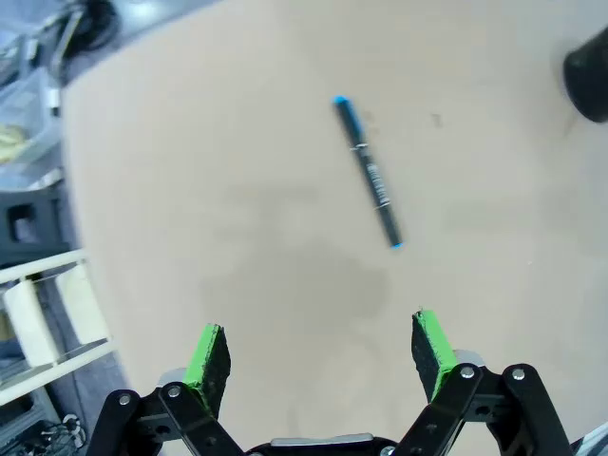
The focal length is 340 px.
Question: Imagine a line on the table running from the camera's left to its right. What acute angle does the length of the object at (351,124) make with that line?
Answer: Approximately 69 degrees

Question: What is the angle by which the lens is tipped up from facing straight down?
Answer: Approximately 8 degrees

